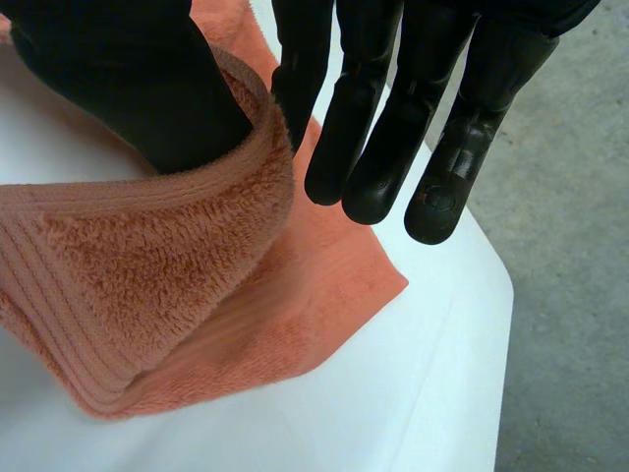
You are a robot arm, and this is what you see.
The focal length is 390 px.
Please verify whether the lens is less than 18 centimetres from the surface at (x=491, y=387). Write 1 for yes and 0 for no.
0
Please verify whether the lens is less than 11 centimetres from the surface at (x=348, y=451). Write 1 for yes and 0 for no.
0
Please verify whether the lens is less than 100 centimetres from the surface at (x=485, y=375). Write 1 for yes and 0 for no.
1
